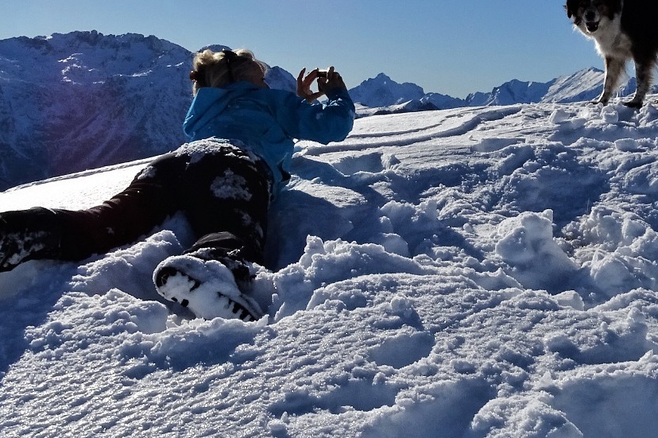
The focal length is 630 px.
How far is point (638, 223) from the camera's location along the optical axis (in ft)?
8.96

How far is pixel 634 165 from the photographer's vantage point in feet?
11.1

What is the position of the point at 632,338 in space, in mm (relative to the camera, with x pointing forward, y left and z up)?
(1843, -917, -362)

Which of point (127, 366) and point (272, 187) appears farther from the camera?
point (272, 187)

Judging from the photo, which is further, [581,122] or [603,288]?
[581,122]

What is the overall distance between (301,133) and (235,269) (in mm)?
1717

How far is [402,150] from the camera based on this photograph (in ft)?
15.0

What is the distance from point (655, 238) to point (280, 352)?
169cm

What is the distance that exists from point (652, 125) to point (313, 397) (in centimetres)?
336

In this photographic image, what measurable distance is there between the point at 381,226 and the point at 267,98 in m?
1.36

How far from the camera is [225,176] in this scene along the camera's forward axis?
3.14 metres

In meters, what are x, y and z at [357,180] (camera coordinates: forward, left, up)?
(3.91, -0.18, 0.25)

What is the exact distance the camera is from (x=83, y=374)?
1.92 metres

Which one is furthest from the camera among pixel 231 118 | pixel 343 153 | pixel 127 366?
pixel 343 153

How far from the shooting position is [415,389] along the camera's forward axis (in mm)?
1650

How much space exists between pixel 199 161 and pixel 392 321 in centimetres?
162

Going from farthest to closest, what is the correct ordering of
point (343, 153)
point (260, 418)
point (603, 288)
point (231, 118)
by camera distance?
point (343, 153) → point (231, 118) → point (603, 288) → point (260, 418)

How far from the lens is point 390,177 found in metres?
3.85

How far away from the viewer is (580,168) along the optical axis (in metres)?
3.53

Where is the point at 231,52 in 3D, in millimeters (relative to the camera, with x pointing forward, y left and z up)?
(4190, 645, 1117)

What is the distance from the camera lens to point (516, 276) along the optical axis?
8.18 ft

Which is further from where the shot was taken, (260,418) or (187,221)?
(187,221)

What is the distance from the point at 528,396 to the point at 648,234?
1371 millimetres
